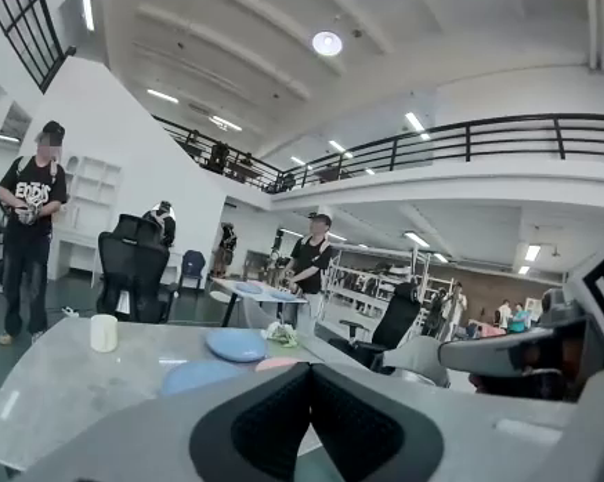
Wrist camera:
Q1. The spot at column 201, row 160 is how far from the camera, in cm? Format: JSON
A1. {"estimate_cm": 507.0}

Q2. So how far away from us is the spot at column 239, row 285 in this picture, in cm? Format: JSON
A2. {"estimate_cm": 188.6}

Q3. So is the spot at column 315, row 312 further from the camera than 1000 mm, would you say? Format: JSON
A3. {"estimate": true}

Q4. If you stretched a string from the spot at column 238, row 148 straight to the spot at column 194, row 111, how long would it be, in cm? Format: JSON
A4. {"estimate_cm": 172.1}

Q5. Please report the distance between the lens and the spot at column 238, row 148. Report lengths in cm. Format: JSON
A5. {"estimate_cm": 624.5}

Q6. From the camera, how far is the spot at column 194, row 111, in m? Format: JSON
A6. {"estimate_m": 5.099}

